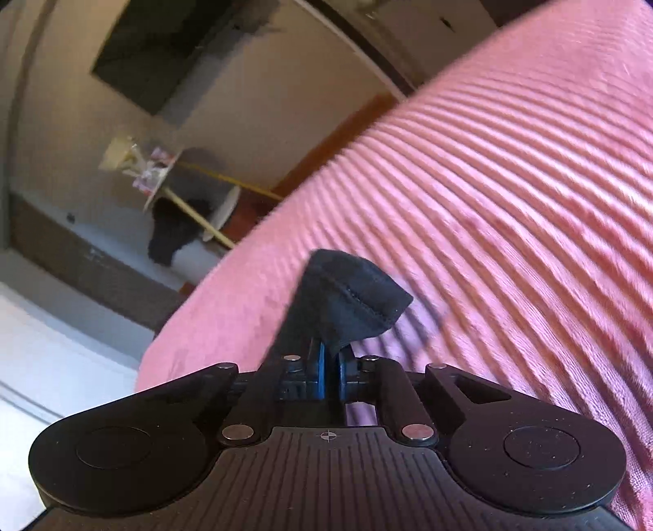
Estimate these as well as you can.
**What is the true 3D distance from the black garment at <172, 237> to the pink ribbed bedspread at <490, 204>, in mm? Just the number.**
1909

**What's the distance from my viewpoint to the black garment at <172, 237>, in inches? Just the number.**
68.0

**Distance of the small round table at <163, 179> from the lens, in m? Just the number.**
1.393

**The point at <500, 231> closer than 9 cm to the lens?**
no

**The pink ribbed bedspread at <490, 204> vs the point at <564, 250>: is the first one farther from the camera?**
yes

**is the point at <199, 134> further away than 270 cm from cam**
no

